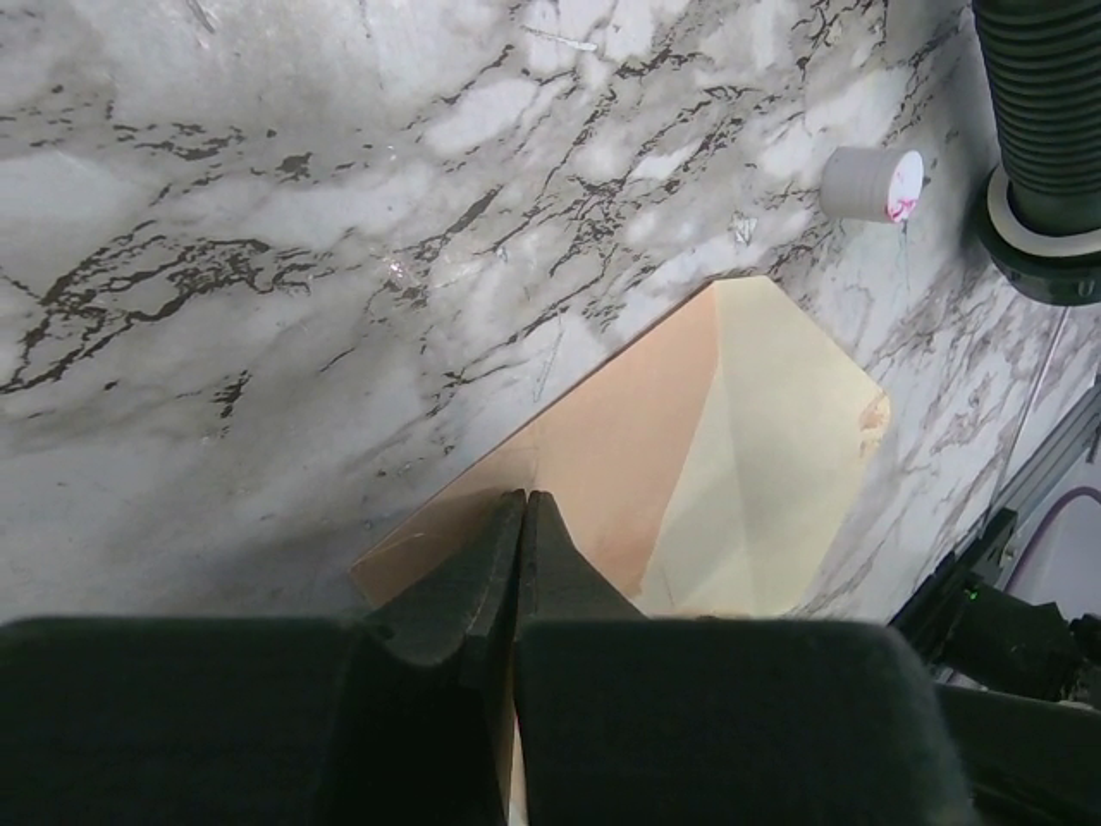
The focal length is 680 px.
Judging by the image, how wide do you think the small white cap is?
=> 2.7 cm
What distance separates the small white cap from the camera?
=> 18.5 cm
